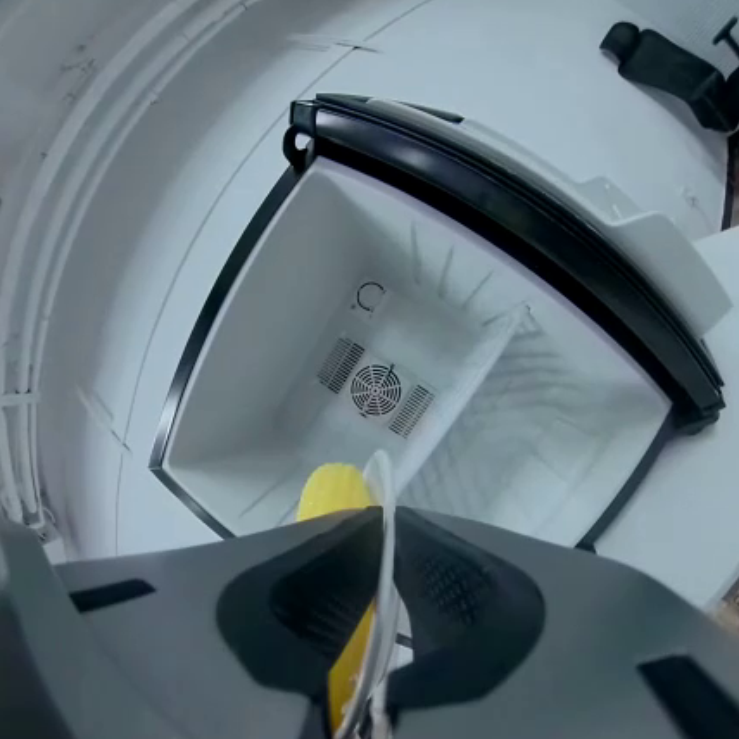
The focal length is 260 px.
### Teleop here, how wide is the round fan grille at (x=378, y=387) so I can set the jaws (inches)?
about 3.1 inches

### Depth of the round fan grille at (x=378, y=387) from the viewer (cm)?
about 40.9 centimeters

